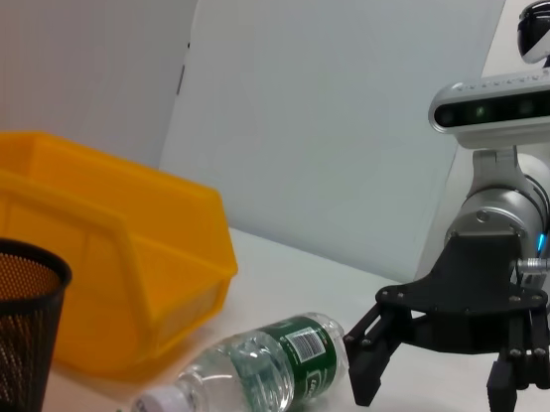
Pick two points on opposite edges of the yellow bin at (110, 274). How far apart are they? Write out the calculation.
True size ≈ 18.1 cm
Edges: (62, 367), (131, 162)
Size in pixels = √((131 − 62)² + (367 − 162)²) = 216 px
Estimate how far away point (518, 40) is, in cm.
200.7
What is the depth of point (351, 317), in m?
0.649
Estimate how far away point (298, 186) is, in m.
0.850
